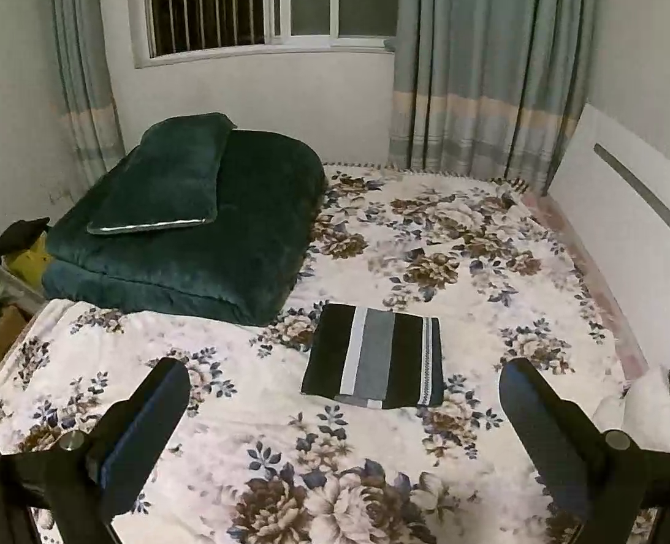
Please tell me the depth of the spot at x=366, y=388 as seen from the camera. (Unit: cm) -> About 72.0 centimetres.
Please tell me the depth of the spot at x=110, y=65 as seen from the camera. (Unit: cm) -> About 147.6 centimetres.
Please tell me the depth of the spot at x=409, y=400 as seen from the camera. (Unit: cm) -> About 70.9 centimetres.
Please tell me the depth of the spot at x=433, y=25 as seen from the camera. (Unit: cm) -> About 117.4 centimetres.
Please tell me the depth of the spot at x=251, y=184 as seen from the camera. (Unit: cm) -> About 103.4 centimetres.
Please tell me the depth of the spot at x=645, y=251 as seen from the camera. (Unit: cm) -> About 82.4 centimetres.
